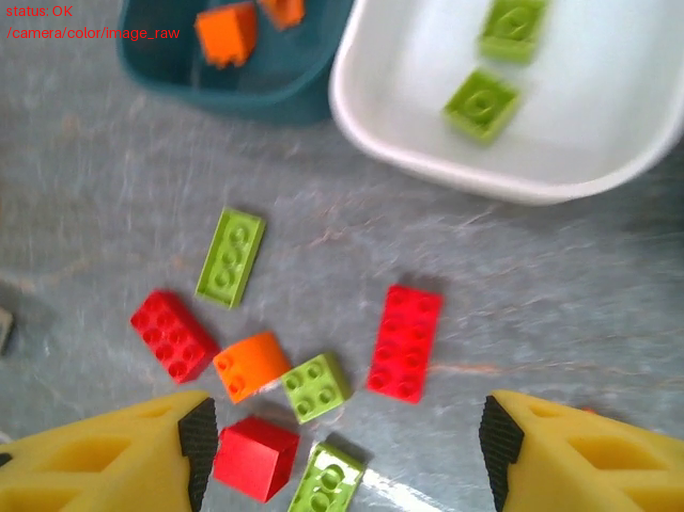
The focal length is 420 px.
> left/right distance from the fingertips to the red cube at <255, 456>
It's 2.1 in to the left.
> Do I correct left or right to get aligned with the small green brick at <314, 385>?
Left for the small green brick at <314, 385>.
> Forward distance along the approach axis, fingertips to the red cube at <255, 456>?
3.9 in along the approach axis.
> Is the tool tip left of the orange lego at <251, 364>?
Nope.
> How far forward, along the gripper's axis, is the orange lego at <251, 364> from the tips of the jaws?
5.3 in from the fingertips.
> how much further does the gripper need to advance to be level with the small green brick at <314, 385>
About 4.9 in.
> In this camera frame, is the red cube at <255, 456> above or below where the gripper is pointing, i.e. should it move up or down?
Go down to aim at the red cube at <255, 456>.
